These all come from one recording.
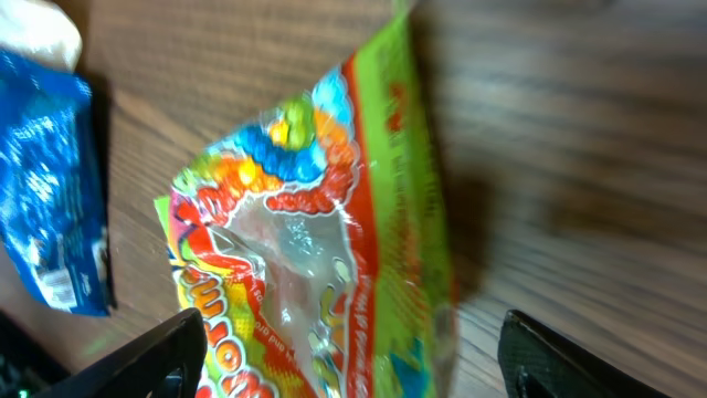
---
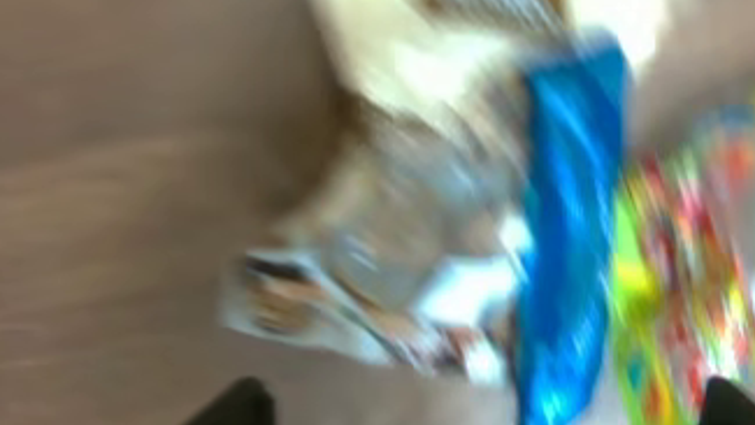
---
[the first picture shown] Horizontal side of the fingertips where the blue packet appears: left
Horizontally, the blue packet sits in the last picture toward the right.
